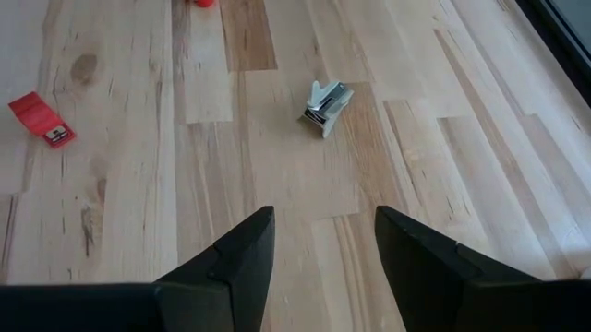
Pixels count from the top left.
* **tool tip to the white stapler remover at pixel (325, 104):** 14 cm.
